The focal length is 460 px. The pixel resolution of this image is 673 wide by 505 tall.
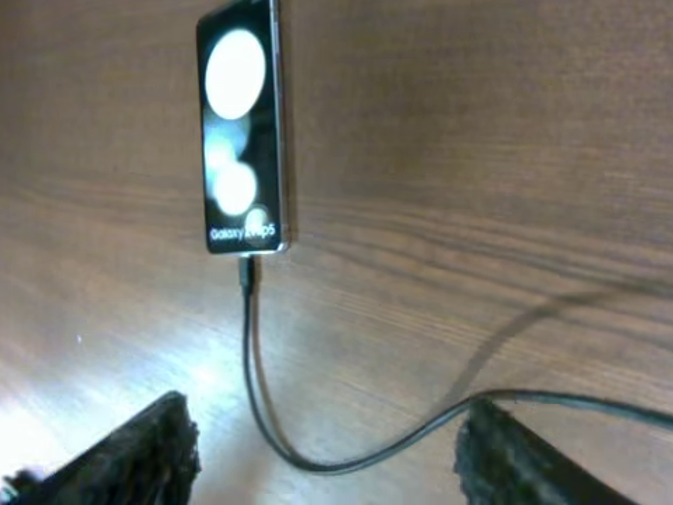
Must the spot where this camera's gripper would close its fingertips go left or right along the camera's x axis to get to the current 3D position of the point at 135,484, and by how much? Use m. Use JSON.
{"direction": "left", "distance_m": 0.030}

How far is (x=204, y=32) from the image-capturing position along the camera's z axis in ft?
1.04

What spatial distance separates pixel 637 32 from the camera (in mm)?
181

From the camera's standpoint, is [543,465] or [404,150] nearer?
[543,465]

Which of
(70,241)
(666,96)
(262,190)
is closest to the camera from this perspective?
(666,96)

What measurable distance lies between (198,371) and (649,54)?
0.32 meters

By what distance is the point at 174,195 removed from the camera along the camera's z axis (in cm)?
34.9

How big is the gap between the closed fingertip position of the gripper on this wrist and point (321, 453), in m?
0.20

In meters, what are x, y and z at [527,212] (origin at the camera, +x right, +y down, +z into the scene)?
(0.086, -0.018, 0.205)

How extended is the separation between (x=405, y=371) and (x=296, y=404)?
0.08m

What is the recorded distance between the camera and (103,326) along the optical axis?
41.3 cm

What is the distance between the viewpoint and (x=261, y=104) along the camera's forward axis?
287mm

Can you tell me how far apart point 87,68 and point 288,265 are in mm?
301

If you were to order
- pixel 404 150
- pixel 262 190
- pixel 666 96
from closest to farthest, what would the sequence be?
pixel 666 96 < pixel 404 150 < pixel 262 190

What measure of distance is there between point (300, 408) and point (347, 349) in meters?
0.05

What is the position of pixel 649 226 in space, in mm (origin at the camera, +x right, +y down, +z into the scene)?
(124, -10, 180)

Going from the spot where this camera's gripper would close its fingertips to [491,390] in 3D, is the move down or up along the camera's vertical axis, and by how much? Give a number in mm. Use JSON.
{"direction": "down", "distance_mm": 31}

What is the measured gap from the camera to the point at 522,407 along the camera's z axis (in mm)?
209

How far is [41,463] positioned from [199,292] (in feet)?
1.14

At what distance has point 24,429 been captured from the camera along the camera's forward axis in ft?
1.71

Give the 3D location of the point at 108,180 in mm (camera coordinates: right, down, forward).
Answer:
(-203, -64, 402)

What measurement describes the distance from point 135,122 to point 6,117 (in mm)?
271

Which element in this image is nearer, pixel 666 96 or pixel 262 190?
pixel 666 96

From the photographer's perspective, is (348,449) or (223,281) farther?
(223,281)

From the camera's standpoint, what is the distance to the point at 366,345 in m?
0.26

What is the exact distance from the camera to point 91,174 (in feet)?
1.37

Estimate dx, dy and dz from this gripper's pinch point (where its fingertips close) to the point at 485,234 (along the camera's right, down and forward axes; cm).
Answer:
(7.2, -4.3, 12.1)
